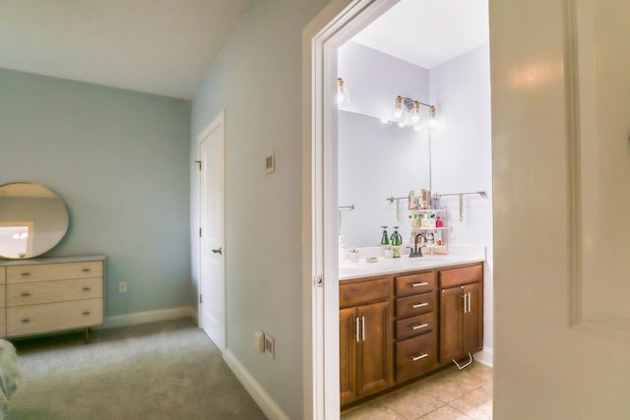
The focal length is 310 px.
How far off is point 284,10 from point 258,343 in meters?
1.92

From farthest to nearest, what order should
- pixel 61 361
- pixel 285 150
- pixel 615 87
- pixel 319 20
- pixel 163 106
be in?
pixel 163 106 > pixel 61 361 > pixel 285 150 > pixel 319 20 > pixel 615 87

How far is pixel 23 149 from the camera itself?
2955 millimetres

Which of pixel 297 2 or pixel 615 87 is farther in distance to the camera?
pixel 297 2

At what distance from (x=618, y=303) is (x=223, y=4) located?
2.43 metres

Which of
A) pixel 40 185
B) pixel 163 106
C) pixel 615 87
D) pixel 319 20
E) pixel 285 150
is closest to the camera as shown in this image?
pixel 615 87

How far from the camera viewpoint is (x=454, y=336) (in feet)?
7.41

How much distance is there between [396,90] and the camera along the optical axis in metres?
2.85

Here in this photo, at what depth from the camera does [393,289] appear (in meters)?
1.93

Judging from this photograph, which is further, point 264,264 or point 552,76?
point 264,264

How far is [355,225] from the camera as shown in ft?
8.41

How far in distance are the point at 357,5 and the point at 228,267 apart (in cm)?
193

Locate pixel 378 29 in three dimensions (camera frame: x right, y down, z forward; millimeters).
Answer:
(498, -1420, 2410)

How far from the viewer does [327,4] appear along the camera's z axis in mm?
1313

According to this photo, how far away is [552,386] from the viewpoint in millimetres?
466

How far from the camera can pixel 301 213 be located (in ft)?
4.87

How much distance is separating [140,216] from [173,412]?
2.28m

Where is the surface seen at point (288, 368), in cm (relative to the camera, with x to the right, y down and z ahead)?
(-13, 82, 158)

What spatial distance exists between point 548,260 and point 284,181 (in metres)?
1.29

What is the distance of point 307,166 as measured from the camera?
1.42 m

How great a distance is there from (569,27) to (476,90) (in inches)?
100

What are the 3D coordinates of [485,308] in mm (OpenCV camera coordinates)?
(1384, 798, 2492)
